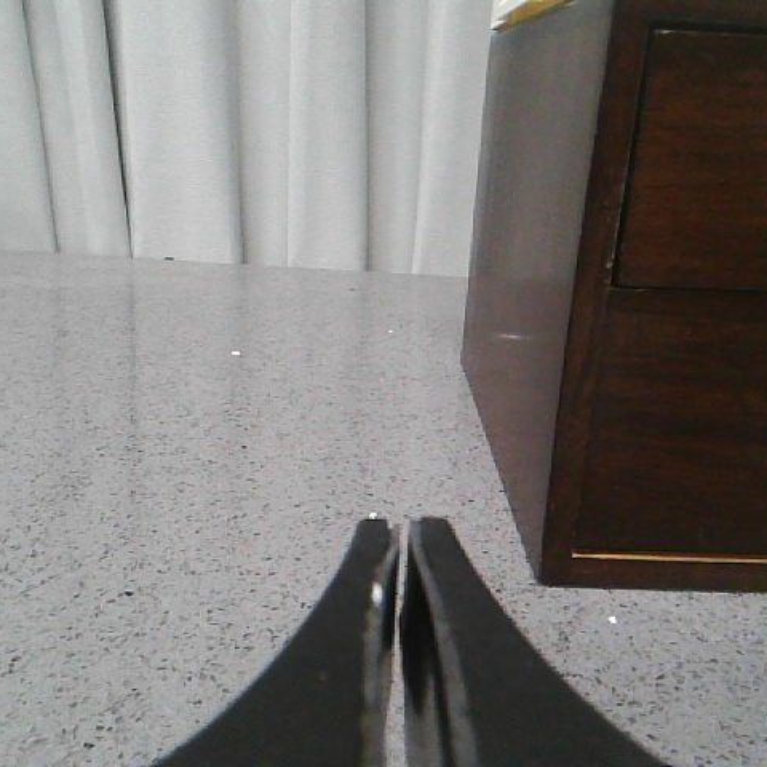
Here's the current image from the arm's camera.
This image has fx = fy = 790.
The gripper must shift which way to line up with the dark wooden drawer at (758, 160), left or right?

right

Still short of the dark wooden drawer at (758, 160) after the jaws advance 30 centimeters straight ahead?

no

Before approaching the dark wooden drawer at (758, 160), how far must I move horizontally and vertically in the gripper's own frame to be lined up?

right: 11.4 centimeters, then up: 4.1 centimeters

